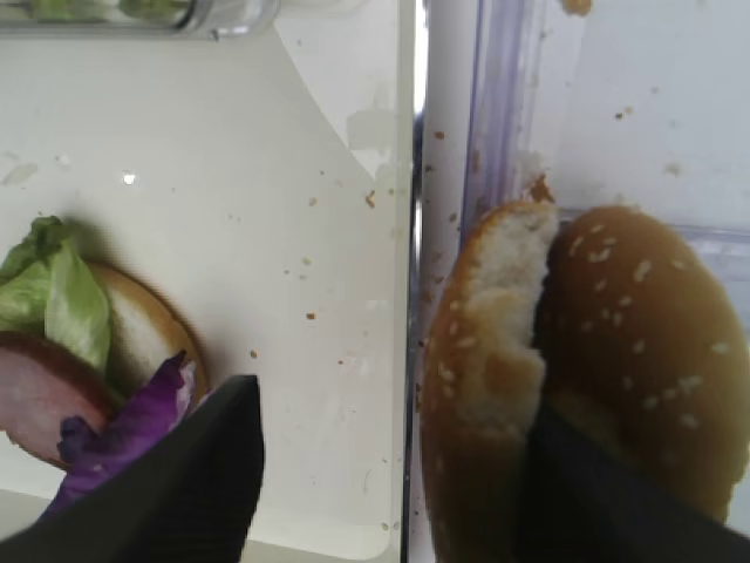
Input: Starting from the current fingertip position, how should the arm move in the gripper frame to reach the torn bun at (641, 343)?
(a) 1.9 in right; 0.9 in up; 0.2 in back (b) 1.9 in left; 0.9 in down; 0.2 in back (c) 1.9 in right; 0.9 in down; 0.2 in back (d) 1.9 in left; 0.9 in up; 0.2 in back
Output: a
Input: State the up/down offset of the long cream-white metal-rimmed tray at (236, 178) from the gripper's pointing line in the end effector's frame.
(a) 1.3 in down (b) 1.3 in up
Output: b
Input: What distance is the long cream-white metal-rimmed tray at (236, 178) from the camera at?
(a) 4.1 in (b) 2.3 in (c) 7.3 in (d) 1.3 in
Output: c
Input: Tell me the sideways distance I'd have to cover to line up with the long cream-white metal-rimmed tray at (236, 178).
(a) 1.8 in left (b) 1.8 in right
Output: a
